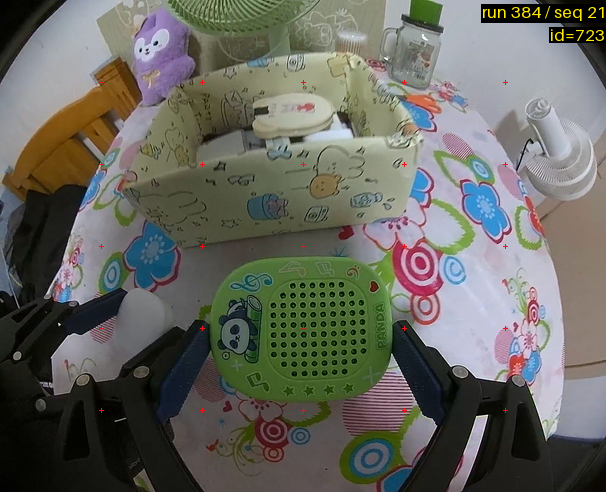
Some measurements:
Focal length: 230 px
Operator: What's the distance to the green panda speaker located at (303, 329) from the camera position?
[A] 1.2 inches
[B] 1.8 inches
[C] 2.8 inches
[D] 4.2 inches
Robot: [D]
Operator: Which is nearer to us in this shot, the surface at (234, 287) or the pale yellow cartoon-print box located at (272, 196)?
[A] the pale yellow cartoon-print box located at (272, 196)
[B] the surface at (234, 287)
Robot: [B]
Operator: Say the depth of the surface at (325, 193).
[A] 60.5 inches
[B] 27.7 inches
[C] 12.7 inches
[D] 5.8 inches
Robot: [D]
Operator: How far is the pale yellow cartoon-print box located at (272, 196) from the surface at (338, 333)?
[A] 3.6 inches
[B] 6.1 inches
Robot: [A]
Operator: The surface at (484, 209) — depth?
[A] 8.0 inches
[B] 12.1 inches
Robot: [A]
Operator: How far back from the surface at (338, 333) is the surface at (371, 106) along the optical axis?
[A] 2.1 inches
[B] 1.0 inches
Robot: [A]
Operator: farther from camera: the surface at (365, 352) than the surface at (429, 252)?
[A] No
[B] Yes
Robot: [A]
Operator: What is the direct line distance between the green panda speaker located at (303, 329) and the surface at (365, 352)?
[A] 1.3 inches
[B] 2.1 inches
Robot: [A]
